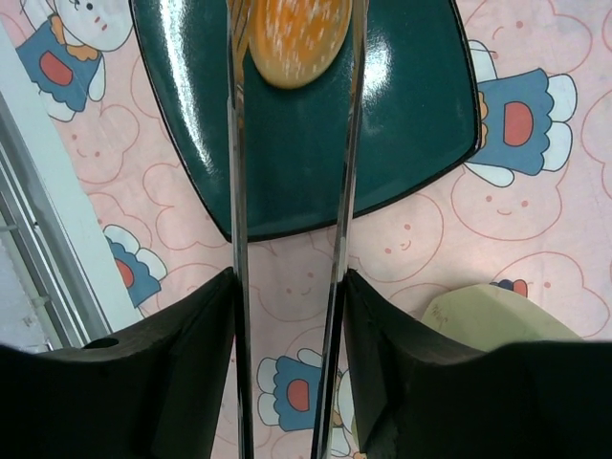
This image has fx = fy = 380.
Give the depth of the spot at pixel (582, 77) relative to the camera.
0.218 metres
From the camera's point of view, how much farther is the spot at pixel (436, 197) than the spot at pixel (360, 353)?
0.139 metres
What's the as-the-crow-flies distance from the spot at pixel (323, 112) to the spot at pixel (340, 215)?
0.065 metres
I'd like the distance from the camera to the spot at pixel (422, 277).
0.253 metres
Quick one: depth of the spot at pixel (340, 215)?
0.239 metres
